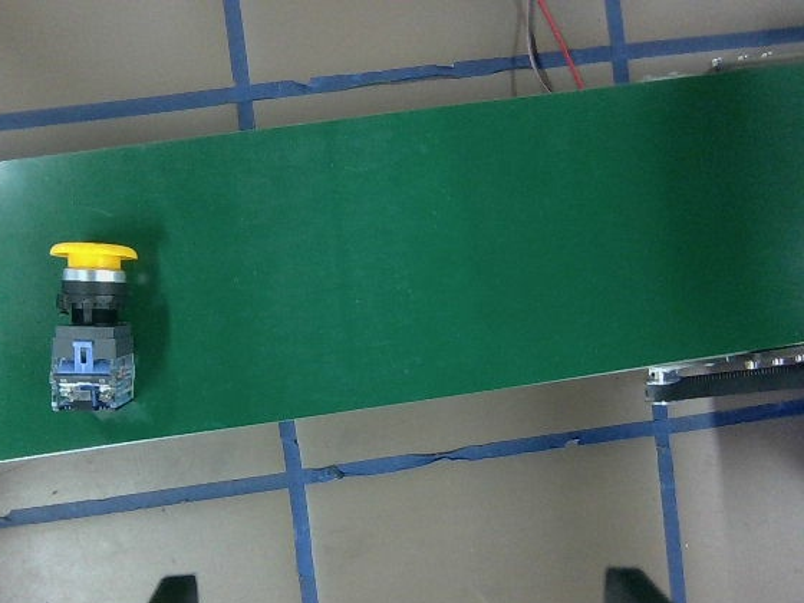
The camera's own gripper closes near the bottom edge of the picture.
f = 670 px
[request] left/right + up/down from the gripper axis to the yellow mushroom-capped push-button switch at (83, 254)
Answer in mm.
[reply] Left by 140 mm and up by 83 mm.
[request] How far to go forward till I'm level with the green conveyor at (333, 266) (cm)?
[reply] 19.6 cm.
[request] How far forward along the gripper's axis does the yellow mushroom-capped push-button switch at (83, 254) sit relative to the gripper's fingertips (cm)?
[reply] 17.2 cm.
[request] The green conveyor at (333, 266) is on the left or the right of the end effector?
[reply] Left.
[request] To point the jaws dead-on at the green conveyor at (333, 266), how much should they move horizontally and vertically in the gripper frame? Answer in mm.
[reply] Left by 20 mm and up by 77 mm.
